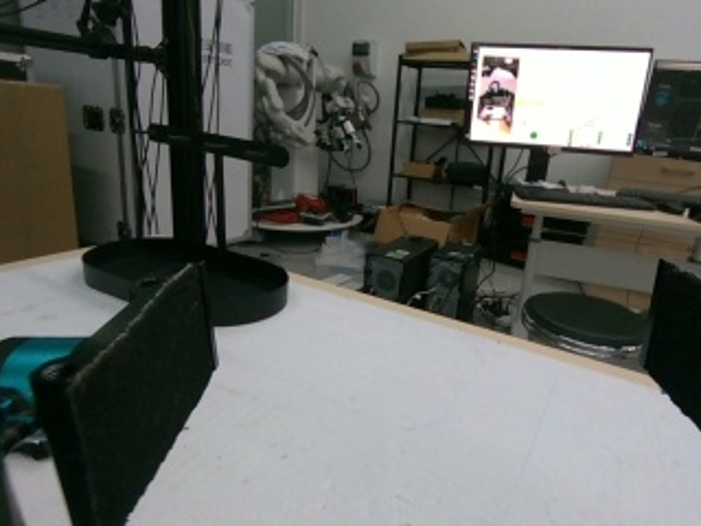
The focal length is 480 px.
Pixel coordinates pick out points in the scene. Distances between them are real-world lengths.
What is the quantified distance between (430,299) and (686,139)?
1083mm

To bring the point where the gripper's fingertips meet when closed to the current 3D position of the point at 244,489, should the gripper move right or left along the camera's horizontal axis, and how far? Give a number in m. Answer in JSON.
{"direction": "left", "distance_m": 0.082}

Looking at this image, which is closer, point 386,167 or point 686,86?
point 686,86

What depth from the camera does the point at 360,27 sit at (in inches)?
136.15

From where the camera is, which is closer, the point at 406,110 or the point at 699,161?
the point at 699,161

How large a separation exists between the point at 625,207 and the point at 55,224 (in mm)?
2159

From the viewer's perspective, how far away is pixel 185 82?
135.6cm

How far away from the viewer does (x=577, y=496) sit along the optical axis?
31.0cm

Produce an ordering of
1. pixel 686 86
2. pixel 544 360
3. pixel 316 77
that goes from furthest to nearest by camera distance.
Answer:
pixel 316 77 → pixel 686 86 → pixel 544 360

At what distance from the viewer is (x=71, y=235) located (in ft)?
6.833

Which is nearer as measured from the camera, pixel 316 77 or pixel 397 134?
pixel 316 77

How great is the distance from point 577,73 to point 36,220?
2.126 metres

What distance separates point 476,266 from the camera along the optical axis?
6.524 feet

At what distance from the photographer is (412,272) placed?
1.844 m

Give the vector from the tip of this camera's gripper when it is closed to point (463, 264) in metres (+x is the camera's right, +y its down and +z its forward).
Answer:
(0.437, -0.002, 1.769)

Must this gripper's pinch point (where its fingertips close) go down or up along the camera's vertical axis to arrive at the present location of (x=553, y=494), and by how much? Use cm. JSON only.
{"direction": "down", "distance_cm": 14.9}

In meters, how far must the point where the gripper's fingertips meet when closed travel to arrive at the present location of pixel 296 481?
0.250

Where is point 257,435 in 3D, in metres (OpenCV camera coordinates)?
(-0.068, 0.127, 0.356)

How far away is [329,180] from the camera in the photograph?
12.423 feet

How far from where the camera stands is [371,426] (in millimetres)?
373

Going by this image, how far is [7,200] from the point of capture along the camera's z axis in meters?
1.857

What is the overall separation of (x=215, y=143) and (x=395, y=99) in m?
2.803

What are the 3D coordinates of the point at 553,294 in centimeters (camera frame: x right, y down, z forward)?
(57.9, 9.1, 132.7)

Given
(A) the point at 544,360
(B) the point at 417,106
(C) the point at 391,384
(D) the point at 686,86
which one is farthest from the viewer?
(B) the point at 417,106

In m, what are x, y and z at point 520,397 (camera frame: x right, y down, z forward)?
(0.153, 0.121, 0.420)

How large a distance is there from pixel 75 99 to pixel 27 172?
1.841 feet

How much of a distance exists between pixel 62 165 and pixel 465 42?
2458mm
